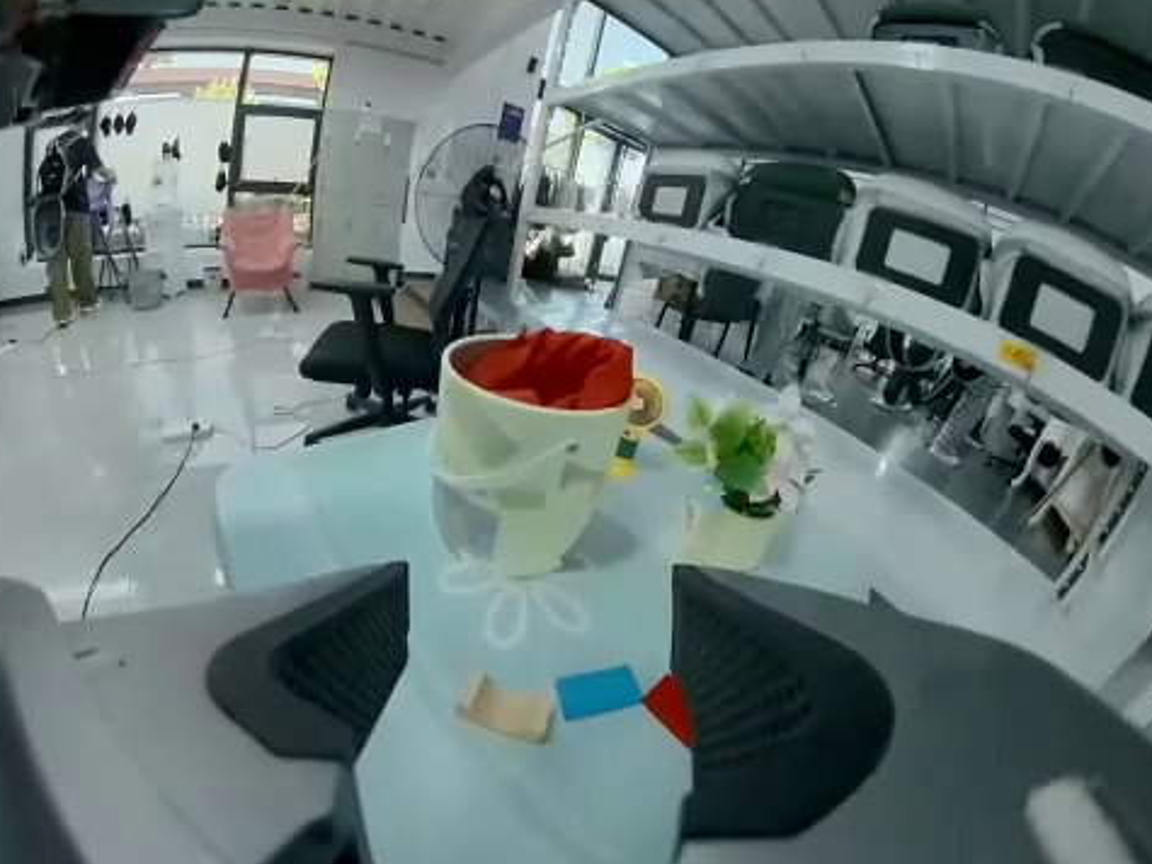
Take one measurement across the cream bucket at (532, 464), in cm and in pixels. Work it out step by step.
Real size ≈ 15.4 cm
Opposite edges: (438, 419), (596, 499)
Size in the image = √((596 - 438)² + (499 - 419)²) = 177 px
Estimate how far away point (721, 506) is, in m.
0.369
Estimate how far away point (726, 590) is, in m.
0.066
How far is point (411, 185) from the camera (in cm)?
346.2
